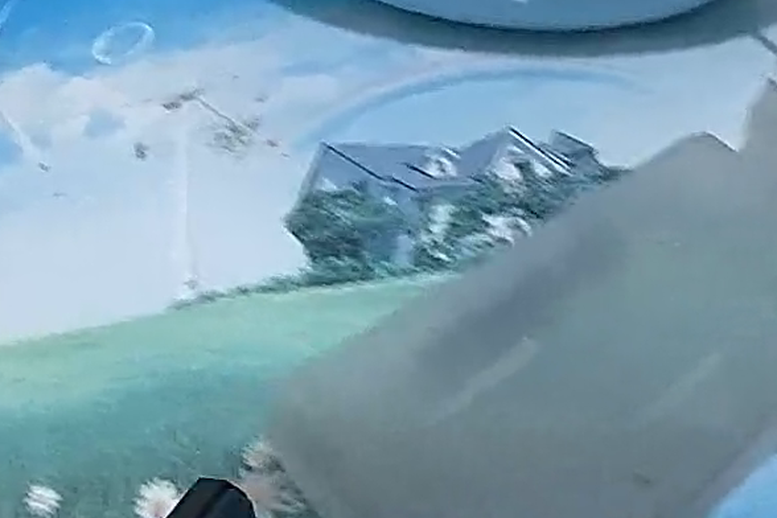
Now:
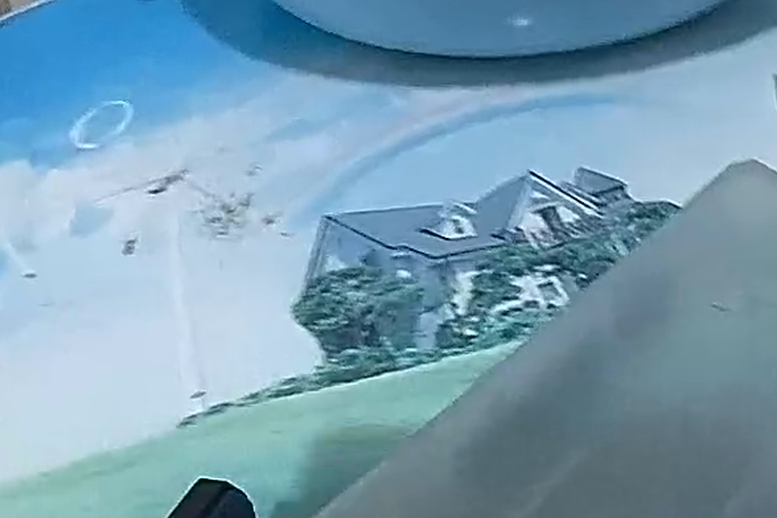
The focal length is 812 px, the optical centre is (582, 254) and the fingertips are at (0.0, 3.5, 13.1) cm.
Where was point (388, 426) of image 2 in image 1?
[360, 324]
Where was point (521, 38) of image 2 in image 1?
[517, 13]
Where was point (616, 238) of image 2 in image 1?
[579, 192]
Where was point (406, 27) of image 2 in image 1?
out of view
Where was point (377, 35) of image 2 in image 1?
out of view
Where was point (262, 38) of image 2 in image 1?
out of view
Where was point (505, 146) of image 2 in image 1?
[491, 104]
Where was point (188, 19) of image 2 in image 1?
out of view
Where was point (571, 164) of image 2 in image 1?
[548, 127]
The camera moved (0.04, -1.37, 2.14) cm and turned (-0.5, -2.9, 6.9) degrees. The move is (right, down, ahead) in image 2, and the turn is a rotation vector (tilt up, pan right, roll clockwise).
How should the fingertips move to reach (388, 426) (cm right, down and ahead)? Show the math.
Same point in image 1: (360, 324)
Lens distortion: small
Without the rotation = (360, 324) rotated by (0.5, 2.9, -6.9) degrees = (413, 339)
Parallax in y = 339 − 426 = -87 px
Pixels from centre = 339 − 254 = 85 px
Depth = (focal length × move down − pixels from centre × move ahead) ÷ parallax = (812 × (-1.37) − 85 × 2.14) ÷ (-87) = (-1112.44 − 181.9) ÷ (-87) = -1294.34 ÷ (-87) = 14.9 cm
Right of the camera ≈ -3.7 cm
Down from the camera ≈ 3.3 cm
Offset = (right, down, depth) − fingertips = (-3.7, 3.3, 14.9) − (0.0, 3.5, 13.1) = (-3.7, -0.2, 1.8) cm
Between the fingers? no
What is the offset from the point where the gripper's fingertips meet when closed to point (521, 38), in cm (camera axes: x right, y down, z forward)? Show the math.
Same point in image 1: (517, 13)
Lens distortion: too large to triangulate
Depth ≈ 20.3 cm
Right of the camera = (x − centre x) × depth ÷ focal length = (521 − 582) × 20.3 ÷ 812 = -1.5 cm
Down from the camera = (y − centre y) × depth ÷ focal length = (38 − 254) × 20.3 ÷ 812 = -5.4 cm
Offset = (right, down, depth) − fingertips = (-1.5, -5.4, 20.3) − (0.0, 3.5, 13.1) = (-1.5, -8.9, 7.2) cm
Between the fingers? no
